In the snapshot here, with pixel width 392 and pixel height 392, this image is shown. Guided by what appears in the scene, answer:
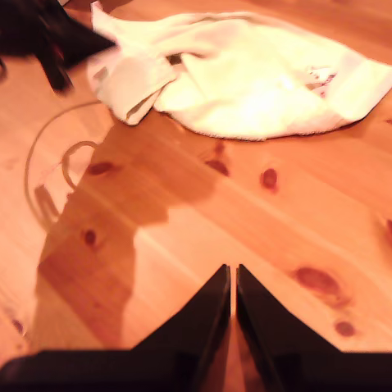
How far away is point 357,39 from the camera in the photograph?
0.421m

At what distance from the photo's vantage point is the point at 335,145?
0.357m

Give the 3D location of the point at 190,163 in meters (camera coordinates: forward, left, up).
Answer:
(0.396, 0.006, 0.034)

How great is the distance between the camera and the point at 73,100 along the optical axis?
498mm

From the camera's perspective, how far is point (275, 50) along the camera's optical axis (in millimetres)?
436

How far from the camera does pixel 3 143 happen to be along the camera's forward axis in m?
0.489

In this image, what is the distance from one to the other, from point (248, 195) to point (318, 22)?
25.5 centimetres

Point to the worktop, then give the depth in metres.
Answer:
(303, 237), 0.320 metres

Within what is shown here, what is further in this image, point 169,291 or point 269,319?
point 169,291

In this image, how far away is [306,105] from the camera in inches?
14.26

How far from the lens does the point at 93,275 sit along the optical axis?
1.178ft

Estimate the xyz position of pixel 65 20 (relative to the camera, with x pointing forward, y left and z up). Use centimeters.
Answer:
(39.1, 13.1, 17.7)

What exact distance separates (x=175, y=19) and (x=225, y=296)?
47.2 cm

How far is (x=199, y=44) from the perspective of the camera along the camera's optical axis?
0.459 meters

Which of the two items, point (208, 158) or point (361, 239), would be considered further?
point (208, 158)

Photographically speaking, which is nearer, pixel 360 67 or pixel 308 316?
pixel 308 316

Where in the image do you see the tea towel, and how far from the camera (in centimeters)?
[246,80], 42.9 centimeters

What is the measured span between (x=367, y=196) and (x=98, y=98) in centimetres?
34.5

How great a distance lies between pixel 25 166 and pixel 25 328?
195 mm
